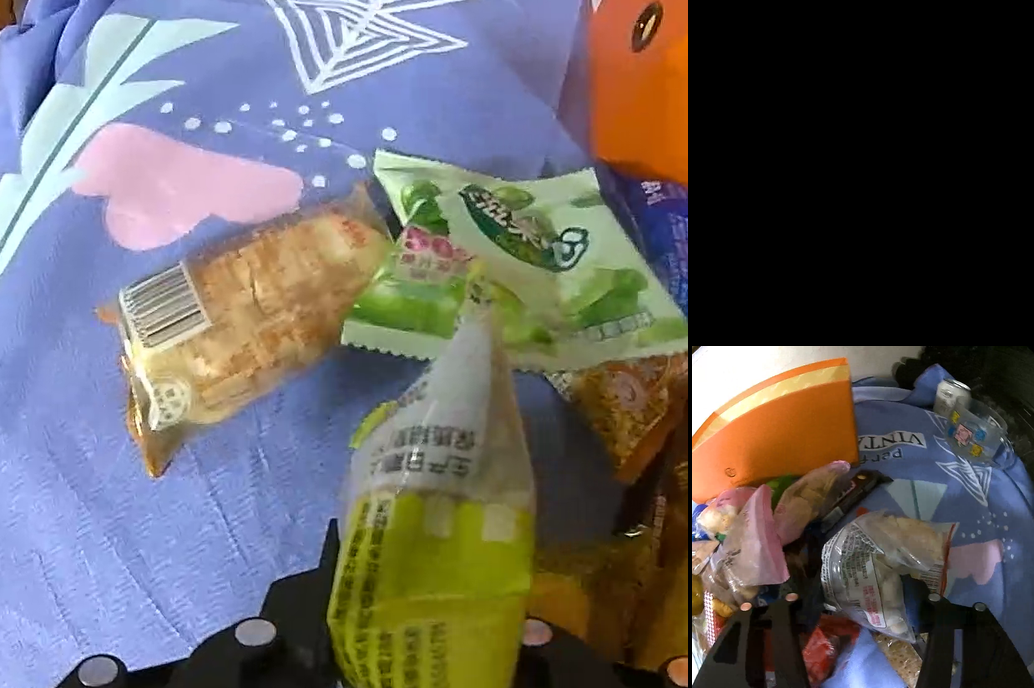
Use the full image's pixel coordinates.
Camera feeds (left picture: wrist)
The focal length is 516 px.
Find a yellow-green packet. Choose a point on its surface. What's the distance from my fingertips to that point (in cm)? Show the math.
Where the fingertips would meet: pixel (388, 543), depth ≈ 13.1 cm
Yellow-green packet: pixel (435, 545), depth ≈ 7.7 cm
Forward = object depth - fingertip depth = 7.7 - 13.1 = -5.4 cm
Right of the fingertips ≈ 0.7 cm
Down from the fingertips ≈ -1.4 cm
Straight-line distance = sqrt(forward^2 + right^2 + down^2) = sqrt((-5.4)^2 + 0.7^2 + (-1.4)^2) = 5.6 cm
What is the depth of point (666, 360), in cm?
15.9
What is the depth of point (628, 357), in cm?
11.3
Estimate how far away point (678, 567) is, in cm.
12.0
